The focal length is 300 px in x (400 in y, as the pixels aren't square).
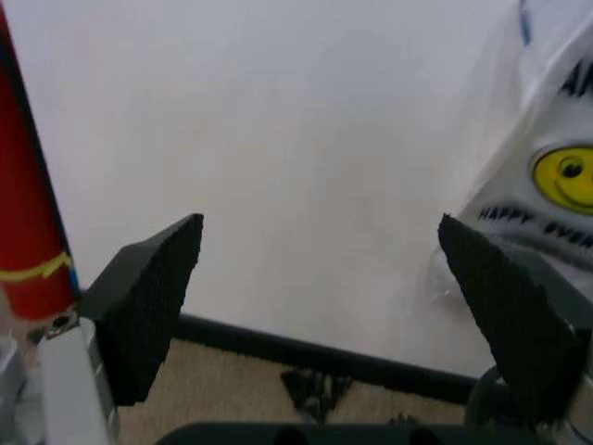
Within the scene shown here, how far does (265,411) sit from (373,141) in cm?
37.7

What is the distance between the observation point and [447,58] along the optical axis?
0.357 metres

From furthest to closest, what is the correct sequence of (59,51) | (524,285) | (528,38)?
(59,51) → (528,38) → (524,285)

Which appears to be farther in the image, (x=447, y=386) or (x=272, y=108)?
(x=447, y=386)

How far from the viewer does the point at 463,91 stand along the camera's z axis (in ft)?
1.205

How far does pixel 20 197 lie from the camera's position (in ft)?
1.645

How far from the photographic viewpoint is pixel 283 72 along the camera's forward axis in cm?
39.0

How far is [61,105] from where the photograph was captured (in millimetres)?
453

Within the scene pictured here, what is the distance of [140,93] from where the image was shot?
42.8cm

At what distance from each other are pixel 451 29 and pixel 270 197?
28.2cm

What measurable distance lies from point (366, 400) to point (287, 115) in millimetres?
411

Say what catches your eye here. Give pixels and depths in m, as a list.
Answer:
- wall [279, 139]: 0.423 m

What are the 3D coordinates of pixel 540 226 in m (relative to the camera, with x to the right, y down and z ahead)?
(0.334, 0.005, 0.404)

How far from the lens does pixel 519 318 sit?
0.085 metres

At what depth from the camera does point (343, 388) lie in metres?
0.565

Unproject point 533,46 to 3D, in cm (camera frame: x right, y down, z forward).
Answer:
(24.0, -13.2, 30.0)

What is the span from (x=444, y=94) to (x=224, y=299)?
42.1 cm
